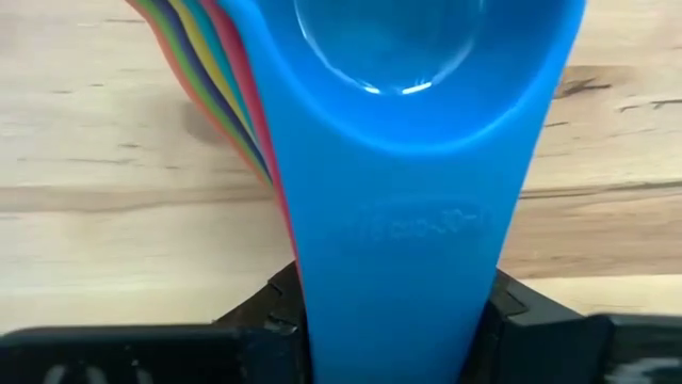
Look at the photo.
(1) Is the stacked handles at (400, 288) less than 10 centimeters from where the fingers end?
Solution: Yep
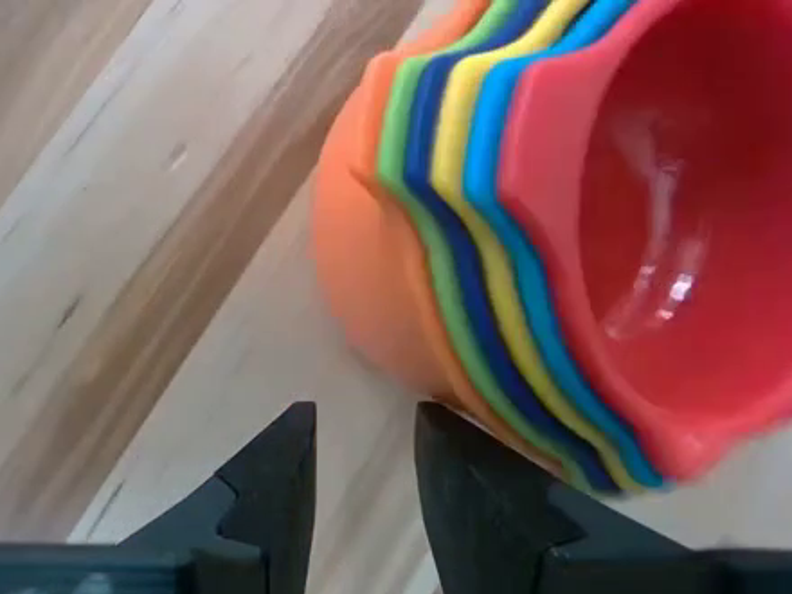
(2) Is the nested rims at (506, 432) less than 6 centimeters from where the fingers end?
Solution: Yep
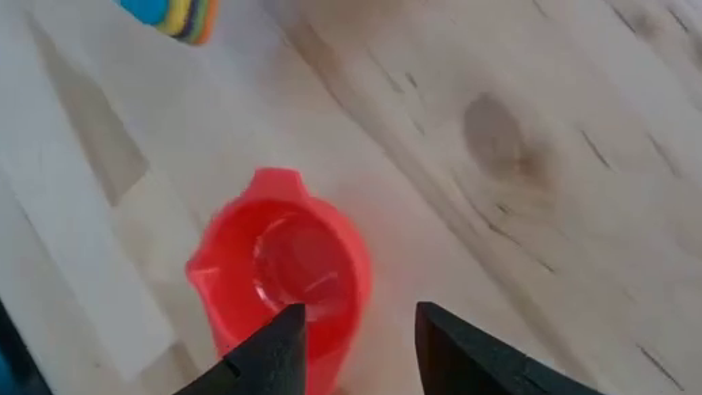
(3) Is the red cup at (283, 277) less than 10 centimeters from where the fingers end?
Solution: Yep
